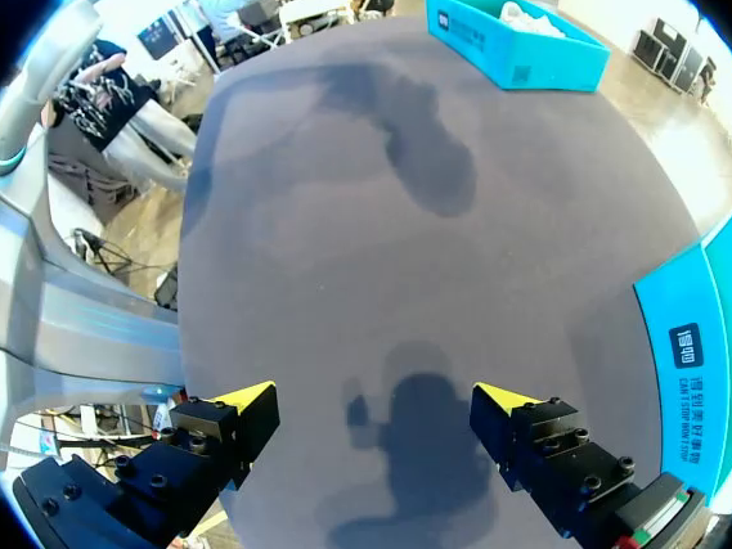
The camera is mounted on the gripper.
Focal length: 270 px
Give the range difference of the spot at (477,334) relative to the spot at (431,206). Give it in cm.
approx. -5.8 centimeters
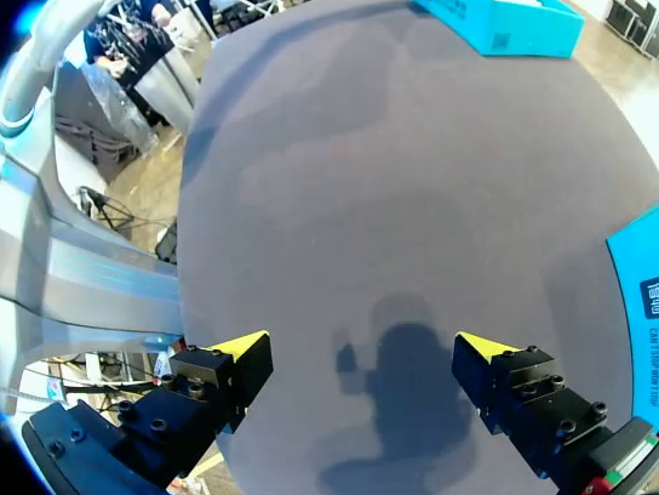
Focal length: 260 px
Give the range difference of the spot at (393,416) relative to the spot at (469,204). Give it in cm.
approx. -3.7 centimeters
